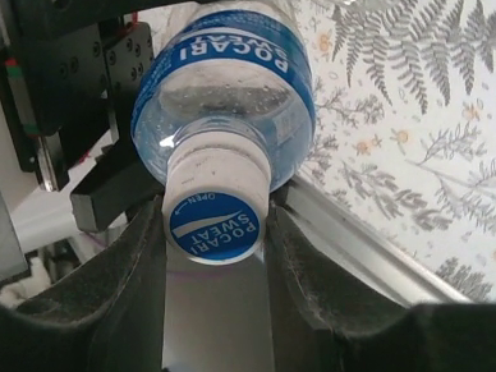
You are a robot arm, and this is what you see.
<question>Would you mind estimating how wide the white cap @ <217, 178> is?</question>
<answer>A grasp on the white cap @ <217, 178> requires a jaw opening of about 2.7 centimeters.</answer>
